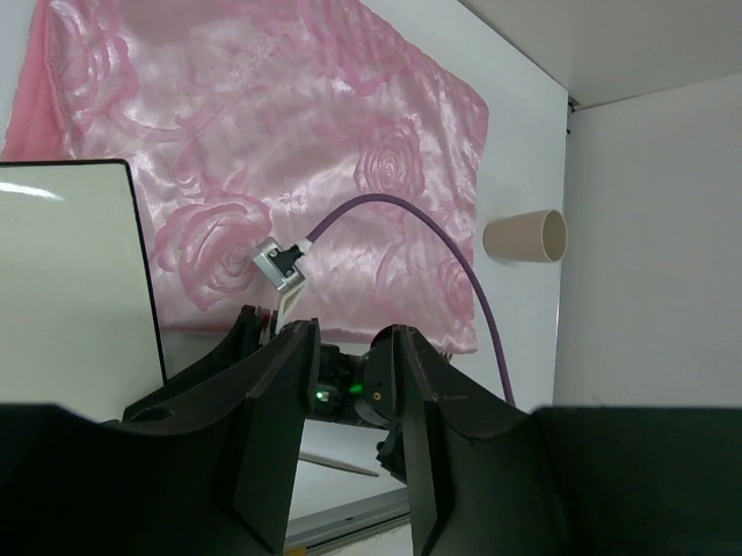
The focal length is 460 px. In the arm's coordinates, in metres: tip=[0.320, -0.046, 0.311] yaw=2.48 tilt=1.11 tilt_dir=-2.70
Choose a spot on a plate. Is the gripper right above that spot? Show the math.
Plate: at (70, 290)
Spot straight below the gripper: (135, 314)
Error right in the image ≈ -0.042 m
Error up in the image ≈ 0.017 m
Image right, in the arm's axes = (cos(yaw), sin(yaw)) = (cos(2.48), sin(2.48)) = (-0.789, 0.614)
Image up, in the arm's axes = (-sin(yaw), cos(yaw)) = (-0.614, -0.789)
Move = error right · image right + error up · image up = -0.042 · (-0.789, 0.614) + 0.017 · (-0.614, -0.789) = (0.023, -0.039) m
Target = tip + move = (0.320, -0.046) + (0.023, -0.039) = (0.343, -0.085) m
Length of the move = √(0.023² + (-0.039)²) = 0.045 m
Lined up (within 0.02 m)? 0.045 ≥ 0.02, so no
